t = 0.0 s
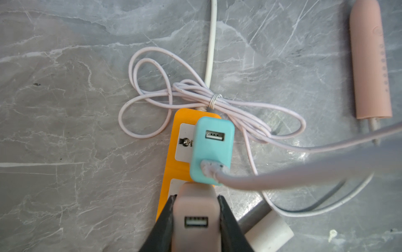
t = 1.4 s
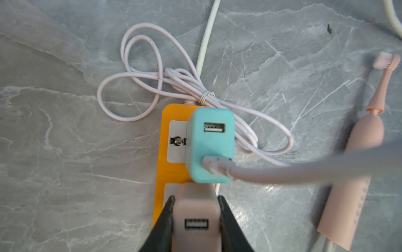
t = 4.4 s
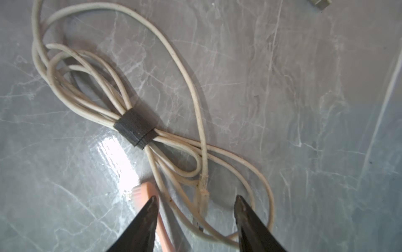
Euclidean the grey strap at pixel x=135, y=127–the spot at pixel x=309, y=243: 18 centimeters
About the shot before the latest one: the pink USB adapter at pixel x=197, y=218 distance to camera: 7 centimeters
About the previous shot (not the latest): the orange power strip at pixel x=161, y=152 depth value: 12 centimeters
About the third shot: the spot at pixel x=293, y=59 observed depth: 12 centimeters
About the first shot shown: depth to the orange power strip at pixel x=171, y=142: 14 centimeters
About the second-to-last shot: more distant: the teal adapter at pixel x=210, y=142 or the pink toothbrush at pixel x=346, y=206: The pink toothbrush
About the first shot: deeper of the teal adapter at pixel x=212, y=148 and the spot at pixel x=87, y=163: The spot at pixel x=87, y=163
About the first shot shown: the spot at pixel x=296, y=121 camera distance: 17 centimeters
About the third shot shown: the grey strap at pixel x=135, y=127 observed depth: 10 centimeters
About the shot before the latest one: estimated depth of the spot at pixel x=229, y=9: 18 centimeters
